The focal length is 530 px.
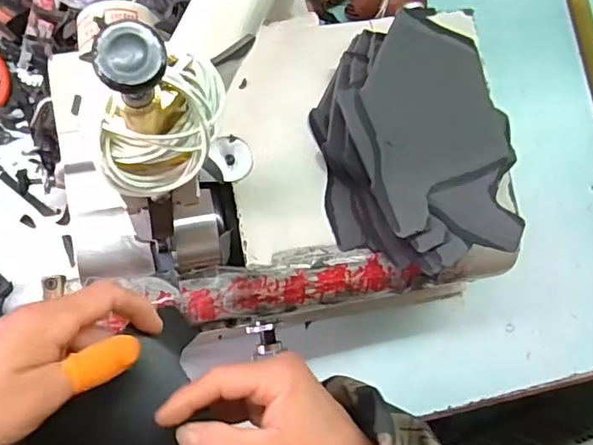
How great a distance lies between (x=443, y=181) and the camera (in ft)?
1.273

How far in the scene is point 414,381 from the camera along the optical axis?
54.8cm

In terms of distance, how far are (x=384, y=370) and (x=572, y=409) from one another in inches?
42.31

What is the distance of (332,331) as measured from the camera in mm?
533

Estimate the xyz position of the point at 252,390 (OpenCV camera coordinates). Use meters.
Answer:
(-0.025, 0.095, 0.296)

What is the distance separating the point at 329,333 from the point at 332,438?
24.6cm

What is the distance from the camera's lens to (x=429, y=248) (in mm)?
382

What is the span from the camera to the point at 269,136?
15.94 inches

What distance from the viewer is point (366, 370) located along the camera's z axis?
21.20 inches

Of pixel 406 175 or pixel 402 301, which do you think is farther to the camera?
pixel 402 301

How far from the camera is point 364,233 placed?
40.4 centimetres

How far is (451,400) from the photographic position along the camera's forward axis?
0.547 m

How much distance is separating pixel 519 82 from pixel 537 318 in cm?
25.9

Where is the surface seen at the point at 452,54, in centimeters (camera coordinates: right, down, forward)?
(11.4, -12.3, 40.4)

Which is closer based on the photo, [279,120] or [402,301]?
[279,120]

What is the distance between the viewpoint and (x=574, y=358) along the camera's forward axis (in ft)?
1.908

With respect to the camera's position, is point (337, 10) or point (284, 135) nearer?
point (284, 135)

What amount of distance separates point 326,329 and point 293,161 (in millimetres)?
203

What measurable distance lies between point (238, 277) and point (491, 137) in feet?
0.692

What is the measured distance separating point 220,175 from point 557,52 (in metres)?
0.431

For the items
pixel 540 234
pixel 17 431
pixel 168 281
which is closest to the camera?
pixel 17 431

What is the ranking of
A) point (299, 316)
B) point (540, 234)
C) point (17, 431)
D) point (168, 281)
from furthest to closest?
point (540, 234) → point (299, 316) → point (168, 281) → point (17, 431)

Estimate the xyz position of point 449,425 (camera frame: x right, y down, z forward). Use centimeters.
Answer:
(34.4, 46.0, 120.5)
